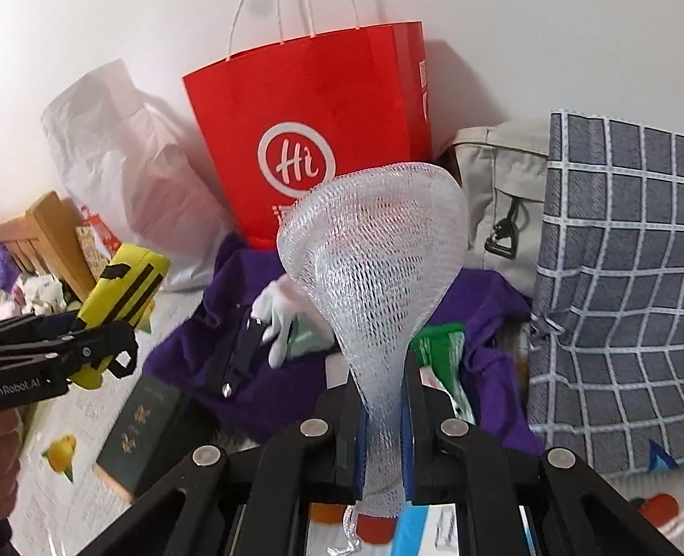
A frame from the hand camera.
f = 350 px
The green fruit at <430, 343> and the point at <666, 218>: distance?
I don't see any green fruit in this image.

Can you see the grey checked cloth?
Yes.

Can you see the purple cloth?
Yes.

